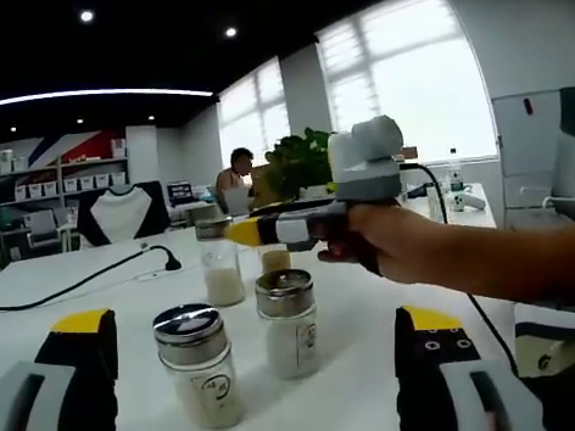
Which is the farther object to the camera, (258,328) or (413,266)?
(258,328)

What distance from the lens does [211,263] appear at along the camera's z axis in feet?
1.09

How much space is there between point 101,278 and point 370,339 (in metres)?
0.56

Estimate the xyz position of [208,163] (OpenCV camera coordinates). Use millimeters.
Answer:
(-1486, -983, 4646)

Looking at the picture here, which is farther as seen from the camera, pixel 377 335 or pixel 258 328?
pixel 258 328

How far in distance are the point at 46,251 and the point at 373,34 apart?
5.17m

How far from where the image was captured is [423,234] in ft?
0.64

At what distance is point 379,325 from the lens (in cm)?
25.1

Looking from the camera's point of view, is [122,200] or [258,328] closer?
[258,328]

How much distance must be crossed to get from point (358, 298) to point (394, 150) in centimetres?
20.3

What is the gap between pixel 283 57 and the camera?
297.4 centimetres

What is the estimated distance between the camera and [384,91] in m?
2.25

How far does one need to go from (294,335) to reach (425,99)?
8.251 feet

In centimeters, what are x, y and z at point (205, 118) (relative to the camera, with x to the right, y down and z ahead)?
(-156.2, -186.9, 451.6)

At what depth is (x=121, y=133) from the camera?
13.847ft

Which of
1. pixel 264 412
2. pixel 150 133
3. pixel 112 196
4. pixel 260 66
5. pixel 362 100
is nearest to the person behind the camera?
pixel 264 412

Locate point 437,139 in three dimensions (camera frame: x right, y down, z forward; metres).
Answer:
(1.408, -0.667, 2.000)

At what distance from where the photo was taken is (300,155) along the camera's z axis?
997 millimetres

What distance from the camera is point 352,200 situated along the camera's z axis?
0.744ft

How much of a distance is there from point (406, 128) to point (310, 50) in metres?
1.53

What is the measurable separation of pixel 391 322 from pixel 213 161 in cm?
463.5

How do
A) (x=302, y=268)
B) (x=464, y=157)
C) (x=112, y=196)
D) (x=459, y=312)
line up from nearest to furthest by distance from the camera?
(x=459, y=312)
(x=302, y=268)
(x=112, y=196)
(x=464, y=157)

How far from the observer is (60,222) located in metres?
3.10
